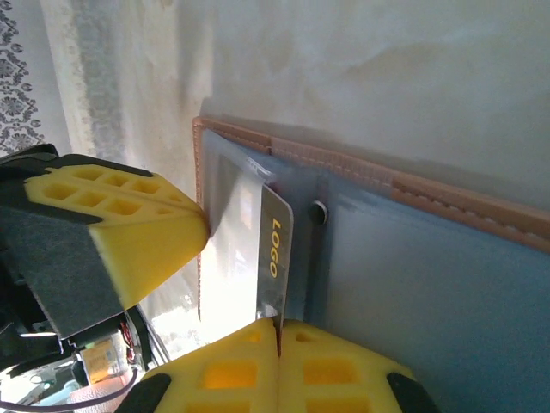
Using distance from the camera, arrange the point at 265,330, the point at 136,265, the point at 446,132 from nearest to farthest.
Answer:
1. the point at 446,132
2. the point at 265,330
3. the point at 136,265

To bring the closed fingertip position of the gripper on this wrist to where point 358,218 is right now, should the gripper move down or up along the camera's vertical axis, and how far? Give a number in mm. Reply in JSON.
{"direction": "up", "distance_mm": 33}

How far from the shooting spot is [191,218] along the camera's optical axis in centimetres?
12.8

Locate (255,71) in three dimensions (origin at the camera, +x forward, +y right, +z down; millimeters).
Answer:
(104, -6, -43)

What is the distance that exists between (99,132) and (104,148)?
0.018 m

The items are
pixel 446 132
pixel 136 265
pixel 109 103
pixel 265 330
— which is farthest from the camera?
pixel 109 103

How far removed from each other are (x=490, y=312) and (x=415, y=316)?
0.017 m

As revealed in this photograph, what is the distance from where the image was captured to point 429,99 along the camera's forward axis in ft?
0.205

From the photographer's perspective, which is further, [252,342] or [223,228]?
[223,228]

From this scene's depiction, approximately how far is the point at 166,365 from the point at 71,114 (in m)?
0.532

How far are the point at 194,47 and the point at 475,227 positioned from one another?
120 millimetres

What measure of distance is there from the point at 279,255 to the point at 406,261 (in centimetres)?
3.1

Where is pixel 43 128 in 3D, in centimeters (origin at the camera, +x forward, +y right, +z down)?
(59.4, -41.2, -14.5)

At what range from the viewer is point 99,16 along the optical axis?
242mm

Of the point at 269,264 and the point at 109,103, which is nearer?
the point at 269,264

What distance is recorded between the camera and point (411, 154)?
6.8cm

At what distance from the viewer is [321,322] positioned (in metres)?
0.099

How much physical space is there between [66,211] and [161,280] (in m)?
0.040

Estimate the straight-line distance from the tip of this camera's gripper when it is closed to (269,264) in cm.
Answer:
2.0

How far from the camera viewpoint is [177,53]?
5.81 inches

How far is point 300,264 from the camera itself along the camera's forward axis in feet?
0.310

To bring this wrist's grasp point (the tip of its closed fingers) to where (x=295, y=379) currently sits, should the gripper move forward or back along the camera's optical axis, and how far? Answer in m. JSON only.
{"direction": "back", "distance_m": 0.031}

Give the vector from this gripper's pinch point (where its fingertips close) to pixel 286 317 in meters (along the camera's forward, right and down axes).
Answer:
(0.005, 0.003, -0.004)

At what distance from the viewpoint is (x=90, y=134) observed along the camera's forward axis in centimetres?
38.7

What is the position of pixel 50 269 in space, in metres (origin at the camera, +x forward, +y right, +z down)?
(0.113, -0.076, 0.020)

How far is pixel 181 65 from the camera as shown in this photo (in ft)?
0.480

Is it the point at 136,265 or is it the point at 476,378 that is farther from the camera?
the point at 136,265
